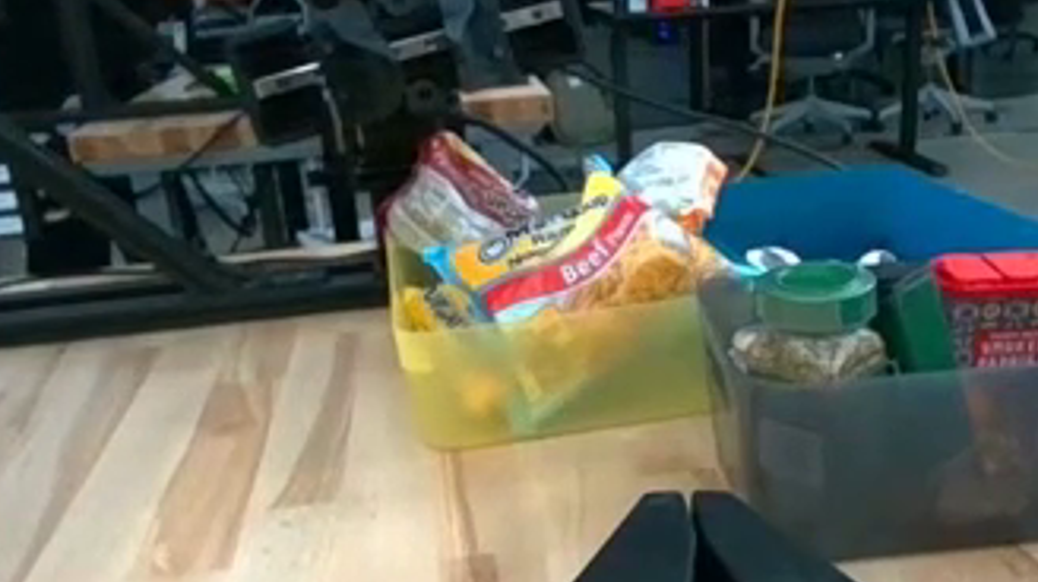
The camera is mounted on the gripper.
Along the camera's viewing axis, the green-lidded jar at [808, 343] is 38.0 cm out.
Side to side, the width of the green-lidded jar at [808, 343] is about 5.4 cm.
